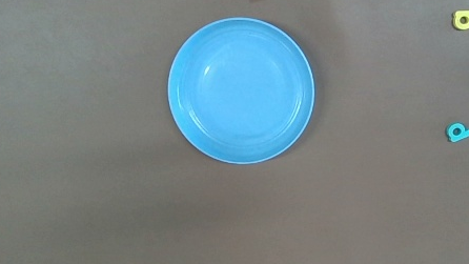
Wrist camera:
**would the blue plate be more than 400mm across
True or false?**
false

